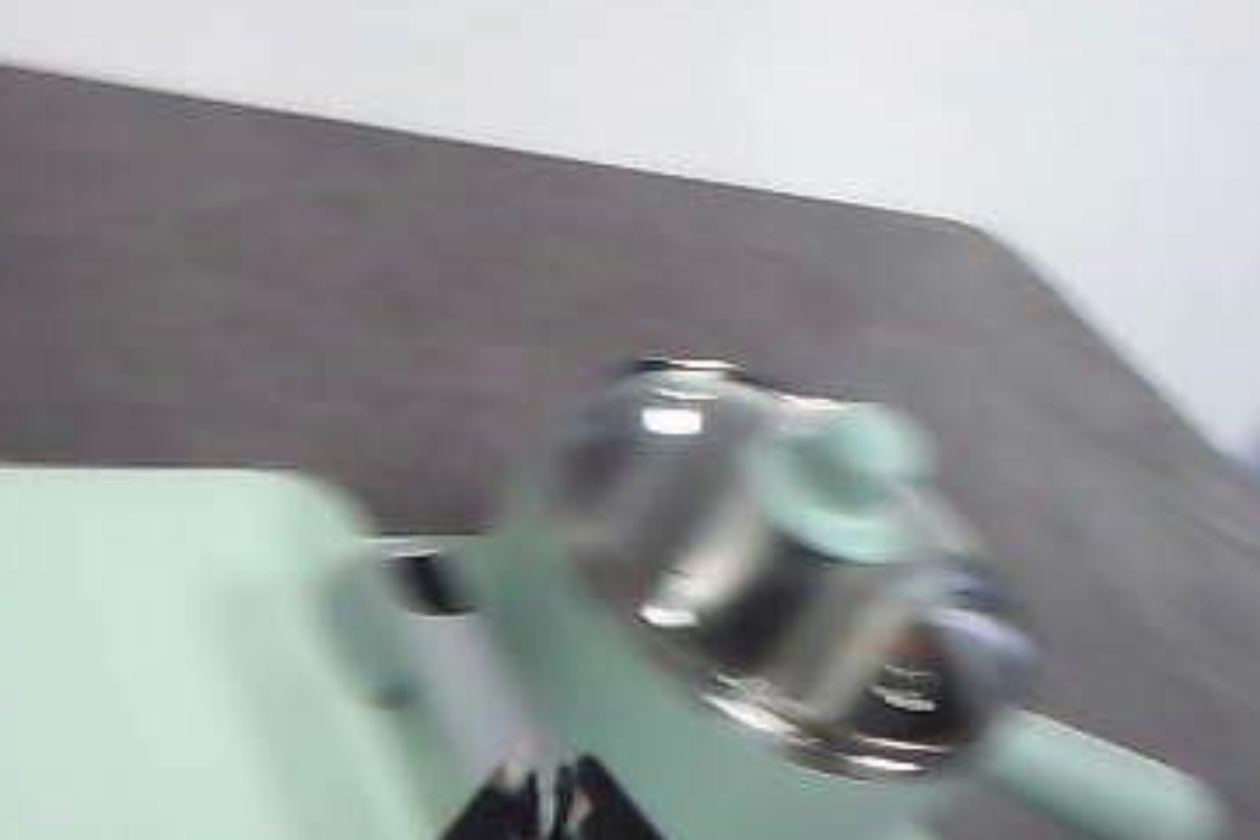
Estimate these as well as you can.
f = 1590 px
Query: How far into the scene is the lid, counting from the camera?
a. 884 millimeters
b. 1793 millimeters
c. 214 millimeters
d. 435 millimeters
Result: d
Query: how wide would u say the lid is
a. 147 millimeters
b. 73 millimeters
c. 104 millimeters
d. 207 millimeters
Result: a
